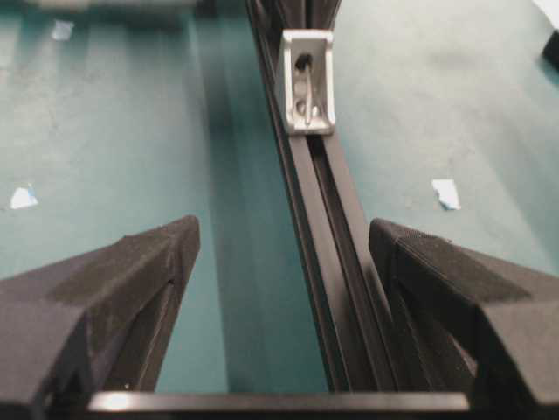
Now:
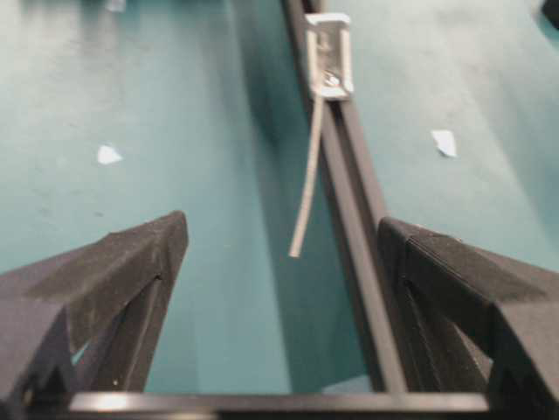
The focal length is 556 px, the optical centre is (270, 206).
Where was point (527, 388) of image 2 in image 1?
on the gripper
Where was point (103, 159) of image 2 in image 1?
[15, 204]
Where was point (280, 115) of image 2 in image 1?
[248, 158]
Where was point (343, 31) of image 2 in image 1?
[326, 52]
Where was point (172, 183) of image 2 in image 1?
[106, 235]
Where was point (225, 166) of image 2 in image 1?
[176, 216]
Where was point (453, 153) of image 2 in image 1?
[457, 205]
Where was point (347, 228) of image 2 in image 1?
[331, 296]
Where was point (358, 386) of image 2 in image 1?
out of view
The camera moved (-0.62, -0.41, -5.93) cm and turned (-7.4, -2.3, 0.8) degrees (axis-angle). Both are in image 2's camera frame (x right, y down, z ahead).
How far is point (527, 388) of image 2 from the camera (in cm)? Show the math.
Match in image 1: it moves with the camera, so can't triangulate
Depth by eye ≈ 8.5 cm
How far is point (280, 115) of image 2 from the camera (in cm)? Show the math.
Match in image 1: (248, 158)
Lens distortion: small
Without the rotation = (248, 158) rotated by (7.4, 2.3, -0.8) degrees = (269, 85)
Disparity in y = 85 - 115 = -30 px
Pixels from centre = 85 - 206 = -121 px
Depth = (focal length × move down - pixels from centre × move ahead) / disparity = (556 × (-0.41) - (-121) × (-5.93)) / (-30) = (-227.96 - 717.53) / (-30) = -945.49 / (-30) = 31.5 cm
